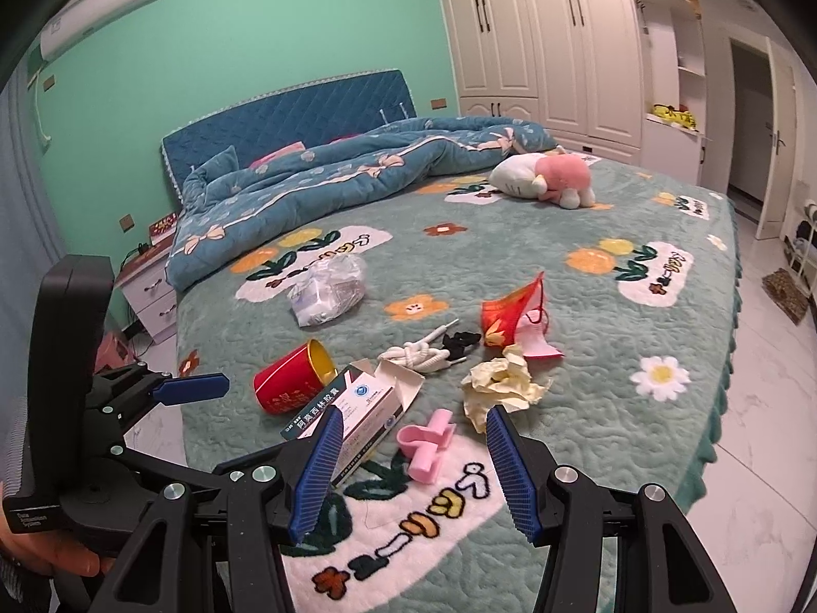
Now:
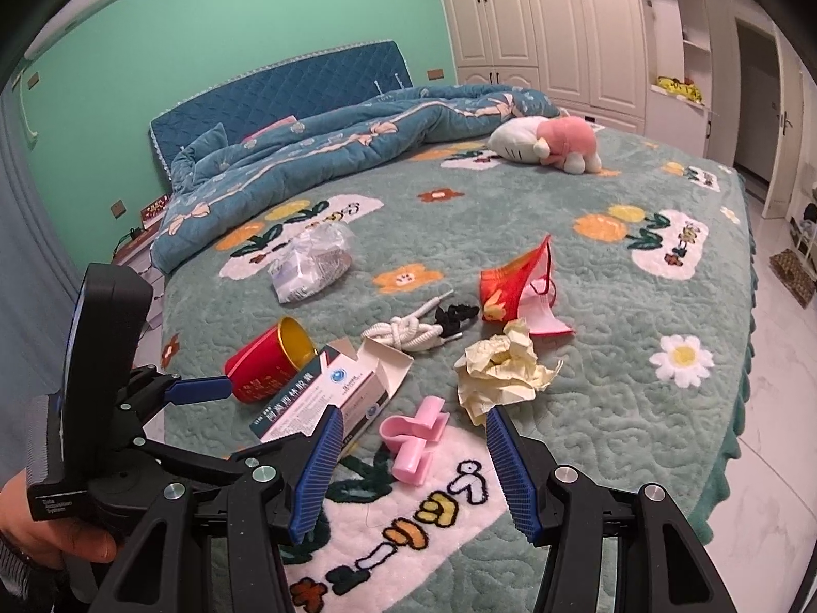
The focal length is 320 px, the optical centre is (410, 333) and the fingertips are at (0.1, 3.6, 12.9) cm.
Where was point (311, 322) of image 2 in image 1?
[329, 345]
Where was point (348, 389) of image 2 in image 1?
[371, 402]
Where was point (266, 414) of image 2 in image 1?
[297, 423]
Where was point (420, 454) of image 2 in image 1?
[432, 457]
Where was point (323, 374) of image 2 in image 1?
[347, 389]
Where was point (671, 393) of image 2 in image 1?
[649, 406]
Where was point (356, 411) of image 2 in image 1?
[377, 421]
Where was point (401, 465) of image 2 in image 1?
[416, 466]
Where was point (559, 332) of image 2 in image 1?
[550, 355]
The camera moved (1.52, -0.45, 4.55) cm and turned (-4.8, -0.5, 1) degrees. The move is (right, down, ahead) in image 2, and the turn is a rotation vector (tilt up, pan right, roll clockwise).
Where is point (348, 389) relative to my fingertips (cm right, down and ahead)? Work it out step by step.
In image 1: (371, 402)
Lens distortion: small
Corrected for the turn = (371, 402) rotated by (4.8, 0.5, -1) degrees = (375, 375)
Parallax in x = 375 − 348 = 27 px
Pixels from centre = 375 − 410 = -35 px
Depth = (focal length × move right − pixels from centre × move ahead) / parallax = (320 × 1.52 − (-35) × 4.55) / 27 = (486.4 − (-159.25)) / 27 = 645.65 / 27 = 23.9 cm
Right of the camera = (x − centre x) × depth / focal length = (348 − 410) × 23.9 / 320 = -4.6 cm
Down from the camera = (y − centre y) × depth / focal length = (389 − 333) × 23.9 / 320 = 4.2 cm
From the fingertips = (right, down, depth) − fingertips = (-4.6, 4.2, 23.9) − (0.1, 3.6, 12.9) = (-4.7, 0.6, 11.0) cm
Would closing now pinch that exact spot? no
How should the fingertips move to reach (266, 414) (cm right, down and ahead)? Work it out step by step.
In image 1: (297, 423)
Lens distortion: too large to triangulate
Depth ≈ 23.3 cm
Right of the camera ≈ -11.6 cm
Down from the camera ≈ 6.6 cm
From the fingertips = (right, down, depth) − fingertips = (-11.6, 6.6, 23.3) − (0.1, 3.6, 12.9) = (-11.7, 3.0, 10.4) cm
Would closing now pinch that exact spot? no
